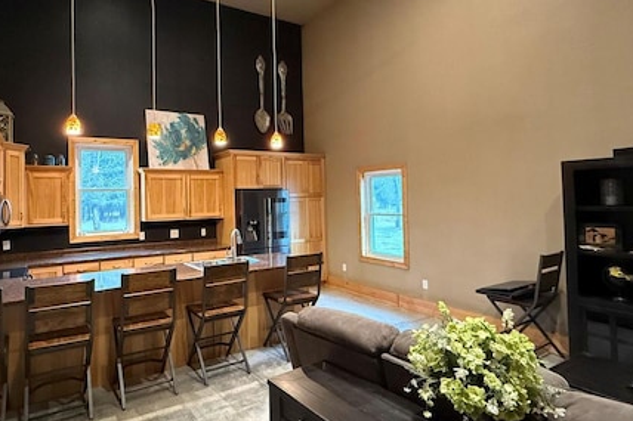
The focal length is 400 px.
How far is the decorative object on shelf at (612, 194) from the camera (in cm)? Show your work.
Opposite edges: (611, 177), (611, 206)
True size ≈ 24.4 cm
Size in pixels = 206 - 177 = 29 px
Distance from the camera = focal length × true size / size in pixels = 400 × 24.4 / 29 = 336.6 cm
